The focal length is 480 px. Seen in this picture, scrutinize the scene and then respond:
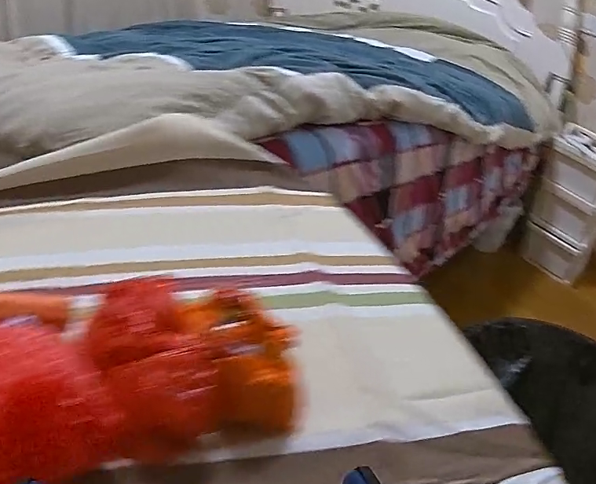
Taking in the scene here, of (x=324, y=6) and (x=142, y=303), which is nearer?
(x=142, y=303)

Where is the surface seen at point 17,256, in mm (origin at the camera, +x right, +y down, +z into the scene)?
(-175, 3, 269)

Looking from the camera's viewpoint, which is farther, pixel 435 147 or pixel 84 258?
pixel 435 147

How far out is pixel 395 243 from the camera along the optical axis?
0.894 m

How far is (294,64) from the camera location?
66.9 centimetres

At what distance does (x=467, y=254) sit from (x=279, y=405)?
171.8 cm

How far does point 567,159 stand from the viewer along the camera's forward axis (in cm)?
162.1

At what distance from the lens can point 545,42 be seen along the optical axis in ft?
5.781

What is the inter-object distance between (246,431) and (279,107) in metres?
0.452

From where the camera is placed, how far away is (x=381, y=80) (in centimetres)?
75.6

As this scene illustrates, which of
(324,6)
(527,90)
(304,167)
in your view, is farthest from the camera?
(324,6)

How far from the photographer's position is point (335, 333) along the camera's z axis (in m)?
0.239

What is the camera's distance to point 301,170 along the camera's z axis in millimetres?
598

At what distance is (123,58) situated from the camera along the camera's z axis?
27.16 inches

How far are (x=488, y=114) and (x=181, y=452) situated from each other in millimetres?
1163

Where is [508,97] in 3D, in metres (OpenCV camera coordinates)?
(0.648, -0.461, 1.328)

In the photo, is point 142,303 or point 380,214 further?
point 380,214

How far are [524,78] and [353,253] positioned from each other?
171.1 centimetres

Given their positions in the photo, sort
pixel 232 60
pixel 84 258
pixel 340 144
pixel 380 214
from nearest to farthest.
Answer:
1. pixel 84 258
2. pixel 340 144
3. pixel 232 60
4. pixel 380 214

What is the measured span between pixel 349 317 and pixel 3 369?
0.590 feet

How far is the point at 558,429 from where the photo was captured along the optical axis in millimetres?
389

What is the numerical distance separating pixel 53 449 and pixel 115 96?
0.456 m

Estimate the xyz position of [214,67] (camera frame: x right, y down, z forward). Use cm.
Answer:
(-11.2, -27.1, 70.0)
